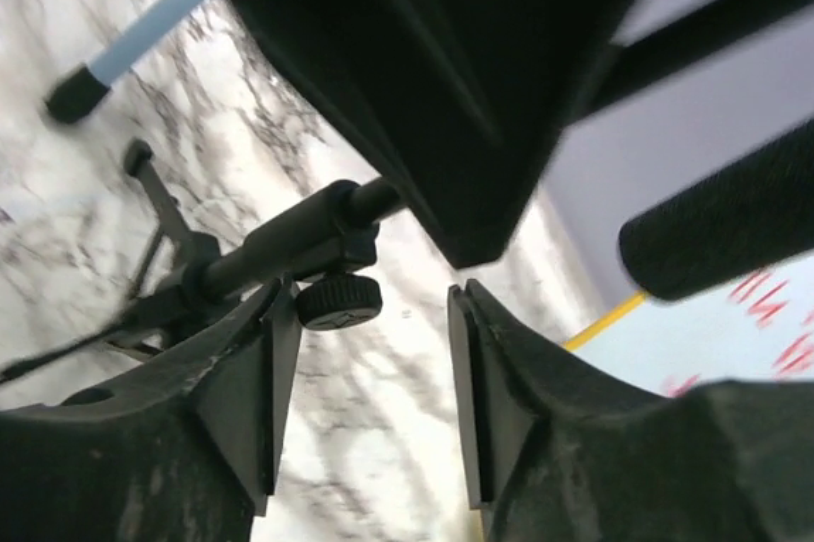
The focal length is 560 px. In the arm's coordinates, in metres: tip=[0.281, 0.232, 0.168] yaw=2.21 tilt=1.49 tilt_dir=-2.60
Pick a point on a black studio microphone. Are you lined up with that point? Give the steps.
Black studio microphone: at (775, 205)
Where the gripper would land if lowered straight down: (379, 293)
Gap right in the picture ≈ 0.090 m
Gap up in the picture ≈ 0.033 m
Picture right, in the arm's axes = (cos(yaw), sin(yaw)) = (cos(2.21), sin(2.21)) = (-0.597, 0.803)
Picture up, in the arm's axes = (-sin(yaw), cos(yaw)) = (-0.803, -0.597)
Move = gap right * picture right + gap up * picture up = 0.090 * (-0.597, 0.803) + 0.033 * (-0.803, -0.597) = (-0.080, 0.053) m
Goal = tip + move = (0.281, 0.232) + (-0.080, 0.053) = (0.201, 0.285) m
Length of the move = sqrt((-0.080)^2 + 0.053^2) = 0.096 m
Lined up (within 0.02 m)? 0.096 >= 0.02, so no
